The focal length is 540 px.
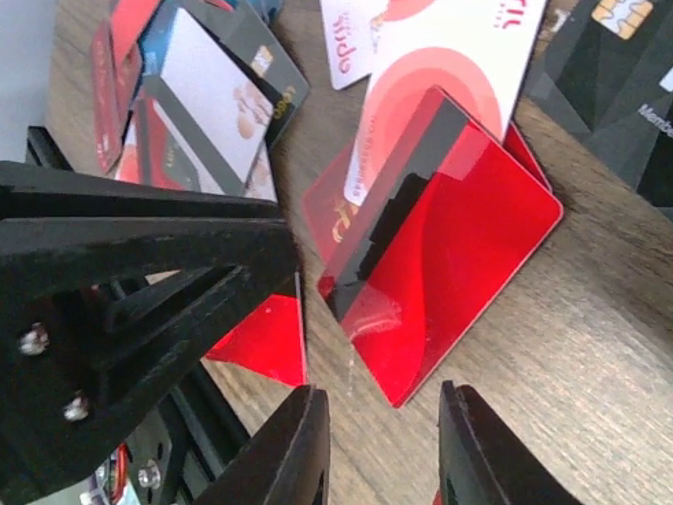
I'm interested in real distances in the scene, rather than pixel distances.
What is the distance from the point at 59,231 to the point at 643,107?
129 mm

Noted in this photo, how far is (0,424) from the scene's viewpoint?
0.120m

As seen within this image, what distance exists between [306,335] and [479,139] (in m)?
0.105

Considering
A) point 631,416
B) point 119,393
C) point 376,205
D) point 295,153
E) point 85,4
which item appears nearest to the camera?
point 631,416

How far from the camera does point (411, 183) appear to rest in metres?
0.157

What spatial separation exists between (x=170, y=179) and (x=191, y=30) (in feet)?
0.242

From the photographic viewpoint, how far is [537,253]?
13.0 centimetres

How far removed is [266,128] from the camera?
21.5cm

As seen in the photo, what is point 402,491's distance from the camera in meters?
0.174

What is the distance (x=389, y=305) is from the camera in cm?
16.9

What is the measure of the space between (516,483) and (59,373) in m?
0.105

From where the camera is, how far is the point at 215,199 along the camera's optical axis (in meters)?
0.150

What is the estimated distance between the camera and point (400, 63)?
0.158 metres

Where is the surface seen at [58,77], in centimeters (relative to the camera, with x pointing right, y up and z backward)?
(-23.0, 14.5, -45.0)

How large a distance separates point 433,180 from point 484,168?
0.058 feet

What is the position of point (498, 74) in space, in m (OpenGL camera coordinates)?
(0.042, 0.046, -0.133)

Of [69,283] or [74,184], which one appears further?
[74,184]

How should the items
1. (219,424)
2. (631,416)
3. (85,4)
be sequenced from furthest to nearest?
1. (85,4)
2. (219,424)
3. (631,416)

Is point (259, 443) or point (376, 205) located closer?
point (259, 443)

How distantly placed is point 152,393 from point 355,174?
0.291ft

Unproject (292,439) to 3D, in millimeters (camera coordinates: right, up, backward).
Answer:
(-6, -25, -74)

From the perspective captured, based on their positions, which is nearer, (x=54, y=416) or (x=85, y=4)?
(x=54, y=416)

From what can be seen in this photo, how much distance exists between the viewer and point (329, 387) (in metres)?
0.199
